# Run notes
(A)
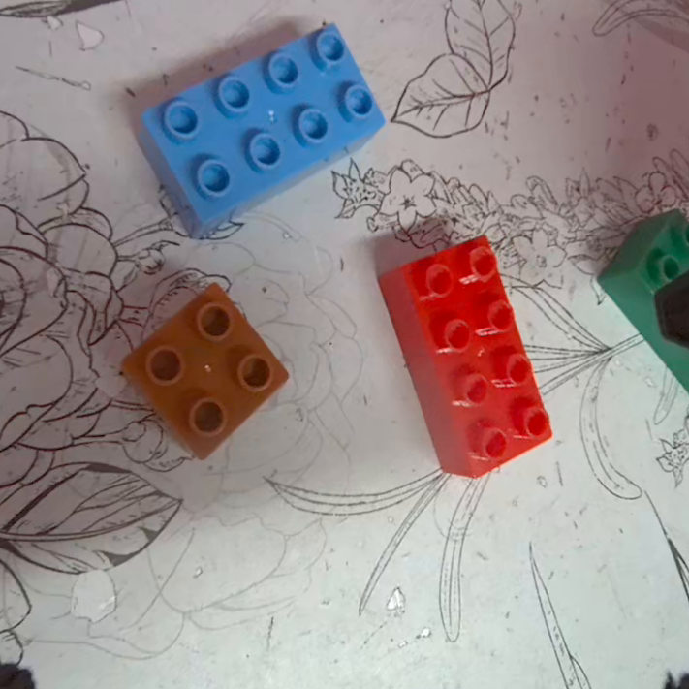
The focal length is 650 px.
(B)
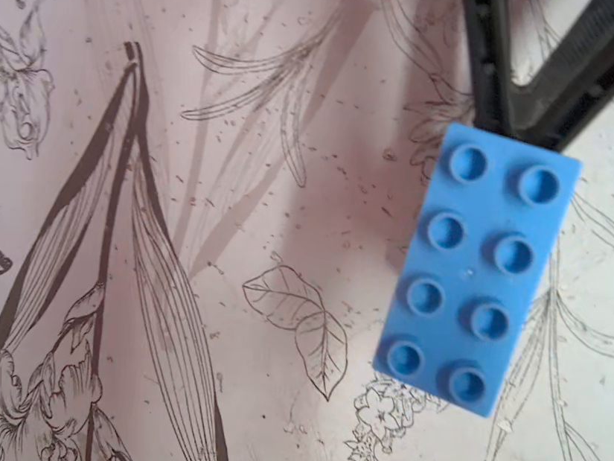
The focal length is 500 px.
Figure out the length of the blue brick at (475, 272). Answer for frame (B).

60 mm

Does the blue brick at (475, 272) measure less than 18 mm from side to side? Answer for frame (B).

No

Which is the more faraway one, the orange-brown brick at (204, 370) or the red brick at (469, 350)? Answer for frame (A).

The red brick

